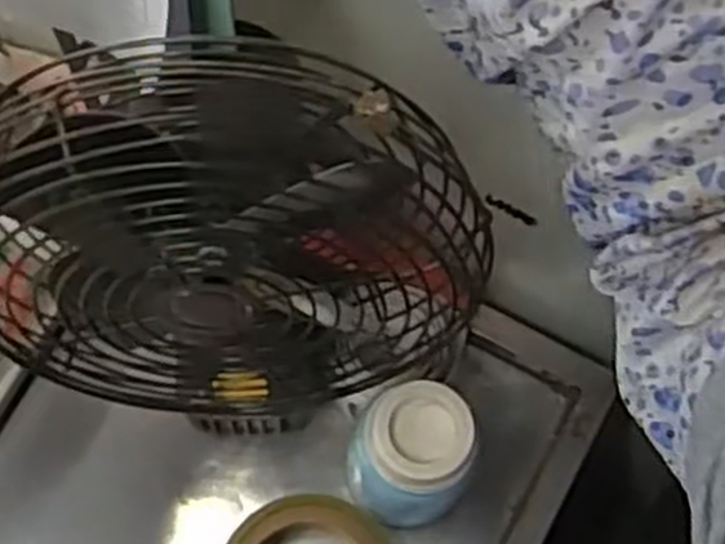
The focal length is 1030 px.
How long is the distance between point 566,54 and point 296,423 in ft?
1.24

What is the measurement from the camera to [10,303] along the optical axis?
445 mm

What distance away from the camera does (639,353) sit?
33.8cm

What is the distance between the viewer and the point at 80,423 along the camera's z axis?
63.2cm

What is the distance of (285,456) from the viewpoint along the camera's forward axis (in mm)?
641

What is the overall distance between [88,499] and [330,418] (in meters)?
0.16

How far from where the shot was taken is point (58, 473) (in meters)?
0.63

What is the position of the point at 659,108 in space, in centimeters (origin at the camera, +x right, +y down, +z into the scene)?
(8.0, -4.4, 29.0)

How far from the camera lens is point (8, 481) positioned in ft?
2.06

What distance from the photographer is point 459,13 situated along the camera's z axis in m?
0.29

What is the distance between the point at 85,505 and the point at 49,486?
2.6 centimetres

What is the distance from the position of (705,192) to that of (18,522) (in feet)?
1.58

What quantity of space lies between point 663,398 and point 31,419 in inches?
16.88

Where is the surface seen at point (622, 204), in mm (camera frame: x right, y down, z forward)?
(78, -20, 319)

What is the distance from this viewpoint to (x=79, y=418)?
0.63 metres

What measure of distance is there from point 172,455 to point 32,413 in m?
0.09

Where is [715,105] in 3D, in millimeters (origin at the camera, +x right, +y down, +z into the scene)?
(94, -44, 286)

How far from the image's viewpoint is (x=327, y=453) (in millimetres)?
632
